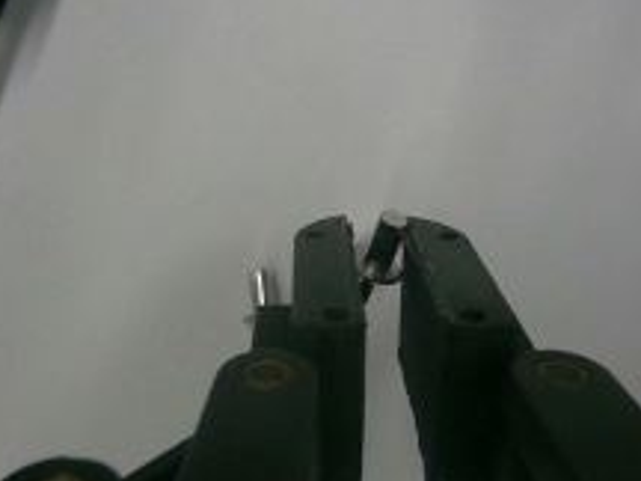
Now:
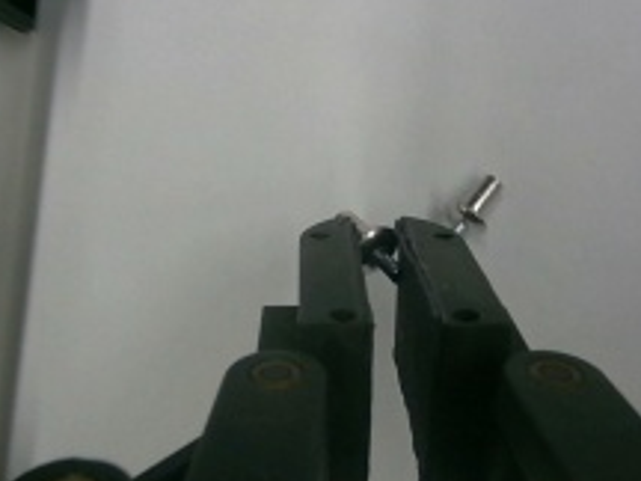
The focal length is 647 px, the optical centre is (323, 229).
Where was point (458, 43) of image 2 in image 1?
[391, 97]
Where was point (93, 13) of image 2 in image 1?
[60, 14]
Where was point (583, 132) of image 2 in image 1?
[496, 200]
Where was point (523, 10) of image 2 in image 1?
[457, 77]
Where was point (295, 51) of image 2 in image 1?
[237, 79]
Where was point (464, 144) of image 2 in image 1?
[380, 192]
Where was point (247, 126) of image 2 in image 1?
[180, 140]
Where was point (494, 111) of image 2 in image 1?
[414, 166]
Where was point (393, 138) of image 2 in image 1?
[313, 174]
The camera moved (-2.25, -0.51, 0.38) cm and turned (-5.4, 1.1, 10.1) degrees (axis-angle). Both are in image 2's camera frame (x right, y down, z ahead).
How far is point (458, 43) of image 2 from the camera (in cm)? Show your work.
Same point in image 1: (391, 97)
Lens distortion: small
Without the rotation = (391, 97) rotated by (5.4, -1.1, -10.1) degrees = (350, 23)
Shift in x = 350 − 458 = -108 px
Pixels from centre = 350 − 323 = 27 px
Depth = (focal length × move right − pixels from centre × move ahead) / shift = (647 × (-2.25) − 27 × 0.38) / (-108) = (-1455.75 − 10.26) / (-108) = -1466.01 / (-108) = 13.6 cm
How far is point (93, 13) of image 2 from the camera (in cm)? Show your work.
Same point in image 1: (60, 14)
Lens distortion: small
Without the rotation = (60, 14) rotated by (5.4, -1.1, -10.1) degrees = (-4, -4)
Shift in x = -4 − 93 = -97 px
Pixels from centre = -4 − 323 = -327 px
Depth = (focal length × move right − pixels from centre × move ahead) / shift = (647 × (-2.25) − (-327) × 0.38) / (-97) = (-1455.75 − (-124.26)) / (-97) = -1331.49 / (-97) = 13.7 cm
